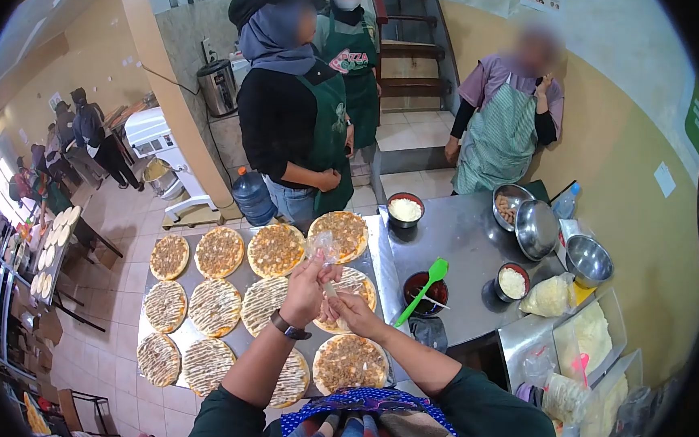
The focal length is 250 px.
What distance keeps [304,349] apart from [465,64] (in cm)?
196.6

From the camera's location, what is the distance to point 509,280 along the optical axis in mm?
699

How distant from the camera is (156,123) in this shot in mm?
1145

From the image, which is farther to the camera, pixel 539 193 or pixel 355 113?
pixel 355 113

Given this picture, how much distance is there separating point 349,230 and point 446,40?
5.960ft

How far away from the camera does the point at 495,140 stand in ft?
3.07

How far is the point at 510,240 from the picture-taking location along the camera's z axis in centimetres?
91.5

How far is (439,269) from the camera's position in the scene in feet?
2.40

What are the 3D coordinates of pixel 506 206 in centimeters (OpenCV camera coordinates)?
(69.7, -4.8, 93.9)

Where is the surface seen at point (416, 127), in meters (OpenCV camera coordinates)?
(0.519, -0.688, 1.753)

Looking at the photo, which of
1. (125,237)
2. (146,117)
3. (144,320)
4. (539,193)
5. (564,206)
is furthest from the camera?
(125,237)

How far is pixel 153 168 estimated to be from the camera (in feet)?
5.21

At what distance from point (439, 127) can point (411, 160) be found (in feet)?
1.33

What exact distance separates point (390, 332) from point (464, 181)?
3.077ft

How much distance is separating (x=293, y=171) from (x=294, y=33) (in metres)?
0.43

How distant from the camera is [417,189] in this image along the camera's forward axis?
5.268ft

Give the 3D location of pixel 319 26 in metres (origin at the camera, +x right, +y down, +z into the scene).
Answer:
(-0.143, -0.981, 0.980)

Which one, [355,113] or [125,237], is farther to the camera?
[125,237]

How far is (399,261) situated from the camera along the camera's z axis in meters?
0.84

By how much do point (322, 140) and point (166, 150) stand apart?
4.302 feet

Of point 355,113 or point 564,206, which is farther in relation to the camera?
point 355,113

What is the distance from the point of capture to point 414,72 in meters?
1.92

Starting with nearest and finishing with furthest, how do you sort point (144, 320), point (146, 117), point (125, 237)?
point (144, 320), point (146, 117), point (125, 237)
